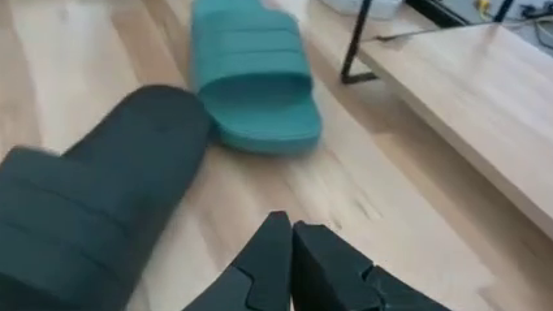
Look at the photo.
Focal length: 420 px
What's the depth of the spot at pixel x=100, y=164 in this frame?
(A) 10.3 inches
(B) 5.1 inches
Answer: A
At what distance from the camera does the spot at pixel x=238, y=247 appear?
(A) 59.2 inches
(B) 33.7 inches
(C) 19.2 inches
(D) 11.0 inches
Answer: D
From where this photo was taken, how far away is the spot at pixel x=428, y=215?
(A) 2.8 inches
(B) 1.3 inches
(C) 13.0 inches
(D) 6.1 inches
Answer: C
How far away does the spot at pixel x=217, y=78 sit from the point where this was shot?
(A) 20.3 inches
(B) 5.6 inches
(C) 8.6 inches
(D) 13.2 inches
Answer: D
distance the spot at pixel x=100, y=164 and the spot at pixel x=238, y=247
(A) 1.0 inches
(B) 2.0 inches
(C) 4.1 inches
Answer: C
